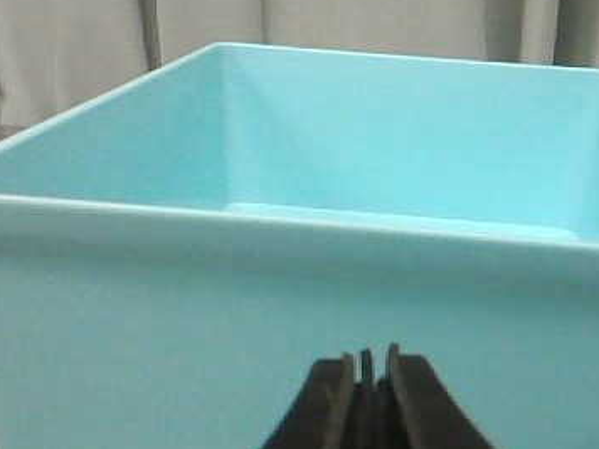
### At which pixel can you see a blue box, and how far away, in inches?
(399,295), 8.0 inches

